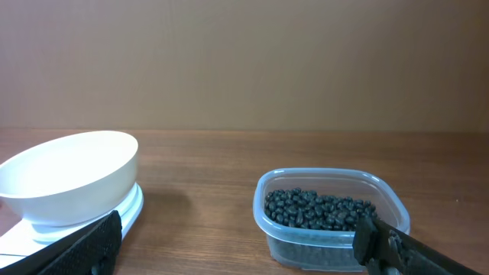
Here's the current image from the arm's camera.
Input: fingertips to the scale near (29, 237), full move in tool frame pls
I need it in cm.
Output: 27.1 to the left / 17.4 down / 15.7 forward
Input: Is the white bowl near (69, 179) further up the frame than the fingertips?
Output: yes
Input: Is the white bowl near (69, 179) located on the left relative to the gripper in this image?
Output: yes
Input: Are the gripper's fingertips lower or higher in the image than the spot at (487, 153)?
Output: lower
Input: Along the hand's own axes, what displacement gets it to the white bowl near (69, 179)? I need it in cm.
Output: 26.4 to the left / 14.2 down / 23.9 forward
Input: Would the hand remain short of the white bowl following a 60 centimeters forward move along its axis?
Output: no
